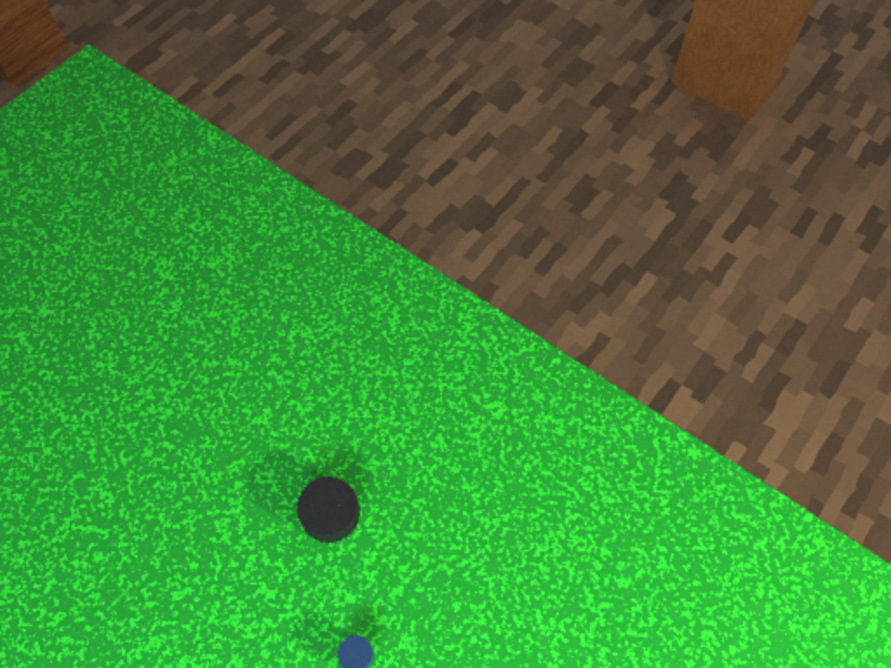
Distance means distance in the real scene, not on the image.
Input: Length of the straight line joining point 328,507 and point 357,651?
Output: 11.4 centimeters
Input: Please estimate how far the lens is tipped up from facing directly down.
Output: 29°
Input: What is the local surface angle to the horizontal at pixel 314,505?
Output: 0°
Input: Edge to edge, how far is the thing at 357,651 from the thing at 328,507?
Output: 7.9 centimeters
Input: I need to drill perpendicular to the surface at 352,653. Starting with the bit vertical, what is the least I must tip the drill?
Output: 0°
